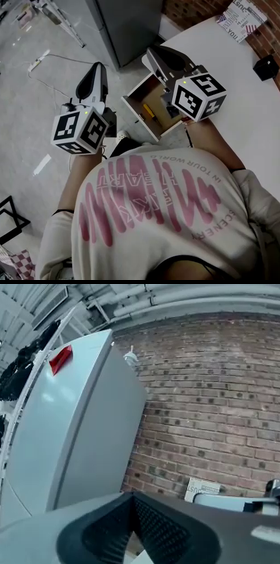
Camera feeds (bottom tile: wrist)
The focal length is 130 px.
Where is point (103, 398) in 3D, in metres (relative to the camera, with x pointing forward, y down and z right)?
(0.581, -0.115, -0.160)

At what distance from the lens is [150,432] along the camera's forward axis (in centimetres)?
98.1

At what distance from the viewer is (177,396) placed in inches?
38.66

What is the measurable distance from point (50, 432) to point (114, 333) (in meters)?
1.798

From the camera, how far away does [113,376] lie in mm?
618

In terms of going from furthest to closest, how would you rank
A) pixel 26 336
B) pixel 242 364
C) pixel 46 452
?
pixel 26 336, pixel 242 364, pixel 46 452

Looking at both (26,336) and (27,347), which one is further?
(26,336)

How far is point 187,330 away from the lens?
3.755 ft

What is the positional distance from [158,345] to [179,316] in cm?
49.2

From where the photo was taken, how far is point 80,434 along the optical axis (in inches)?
19.28

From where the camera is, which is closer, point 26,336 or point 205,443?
point 205,443

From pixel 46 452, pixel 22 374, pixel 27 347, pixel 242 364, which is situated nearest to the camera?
pixel 46 452

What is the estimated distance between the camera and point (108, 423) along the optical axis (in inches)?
24.99

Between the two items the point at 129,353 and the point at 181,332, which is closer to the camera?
the point at 129,353

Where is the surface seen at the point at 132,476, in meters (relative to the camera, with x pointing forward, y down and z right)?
(0.922, 0.381, -0.051)

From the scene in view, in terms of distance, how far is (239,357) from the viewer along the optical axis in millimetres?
857

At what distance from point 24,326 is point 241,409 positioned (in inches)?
160.47

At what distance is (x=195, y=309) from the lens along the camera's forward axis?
1.155 m

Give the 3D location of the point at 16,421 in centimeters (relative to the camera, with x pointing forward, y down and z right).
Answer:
(64.3, -2.4, -76.2)

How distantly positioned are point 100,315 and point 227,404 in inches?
72.98

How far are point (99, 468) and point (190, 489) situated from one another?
0.514 m

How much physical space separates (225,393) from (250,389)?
0.185 m

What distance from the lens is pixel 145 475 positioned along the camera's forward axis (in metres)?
0.892
